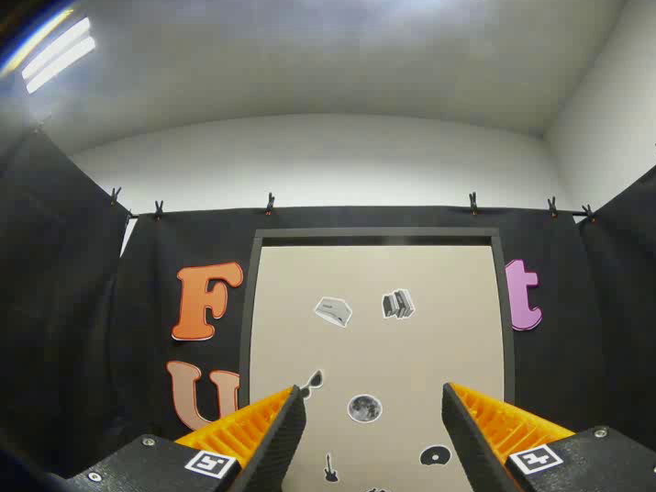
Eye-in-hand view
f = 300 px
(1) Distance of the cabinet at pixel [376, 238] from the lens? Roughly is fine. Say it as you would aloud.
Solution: forty-two centimetres
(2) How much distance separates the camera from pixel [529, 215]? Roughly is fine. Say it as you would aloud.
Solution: one hundred three centimetres
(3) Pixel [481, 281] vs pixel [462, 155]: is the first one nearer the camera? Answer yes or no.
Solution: yes
